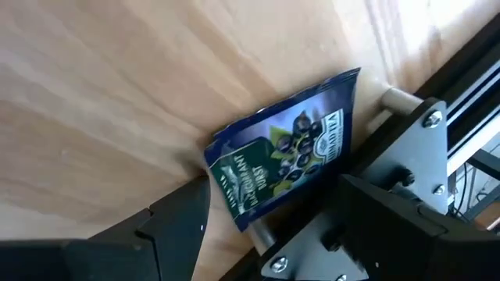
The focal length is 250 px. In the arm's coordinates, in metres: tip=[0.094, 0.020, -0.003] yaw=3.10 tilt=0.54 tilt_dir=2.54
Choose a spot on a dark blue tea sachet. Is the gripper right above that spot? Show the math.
Dark blue tea sachet: pixel (285, 168)
Going straight down, the gripper lands at: (278, 184)
Error right in the image ~ 0.003 m
Error up in the image ~ 0.009 m
Image right, in the arm's axes = (cos(yaw), sin(yaw)) = (cos(3.10), sin(3.10)) = (-0.999, 0.042)
Image up, in the arm's axes = (-sin(yaw), cos(yaw)) = (-0.042, -0.999)
Move = error right * image right + error up * image up = 0.003 * (-0.999, 0.042) + 0.009 * (-0.042, -0.999) = (-0.003, -0.009) m
Goal = tip + move = (0.094, 0.020) + (-0.003, -0.009) = (0.091, 0.011) m
Distance to move = sqrt((-0.003)**2 + (-0.009)**2) = 0.009 m
Lined up (within 0.02 m)? 0.009 < 0.02, so yes
